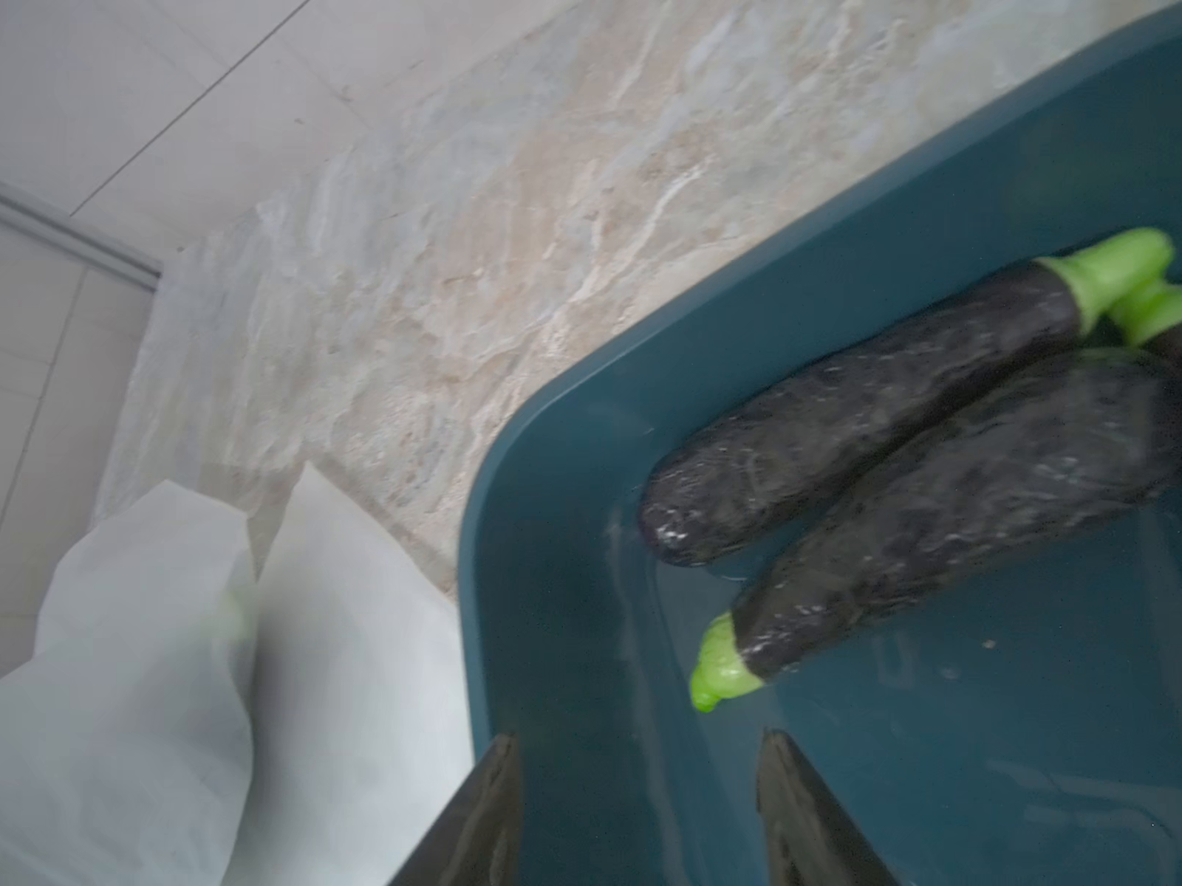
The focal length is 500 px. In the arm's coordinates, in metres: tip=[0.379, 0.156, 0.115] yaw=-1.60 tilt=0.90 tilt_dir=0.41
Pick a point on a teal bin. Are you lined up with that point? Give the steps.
Teal bin: pixel (488, 537)
Going straight down, the gripper lands at: (771, 707)
Offset right in the picture: about -0.070 m
Offset up in the picture: about 0.050 m
Picture right, in the arm's axes = (cos(yaw), sin(yaw)) = (cos(-1.60), sin(-1.60)) = (-0.029, -1.000)
Picture up, in the arm's axes = (-sin(yaw), cos(yaw)) = (1.000, -0.029)
Move = offset right * picture right + offset up * picture up = -0.070 * (-0.029, -1.000) + 0.050 * (1.000, -0.029) = (0.052, 0.069) m
Target = tip + move = (0.379, 0.156) + (0.052, 0.069) = (0.431, 0.225) m
Distance to move = sqrt(0.052^2 + 0.069^2) = 0.086 m
Lined up (within 0.02 m)? 0.086 >= 0.02, so no
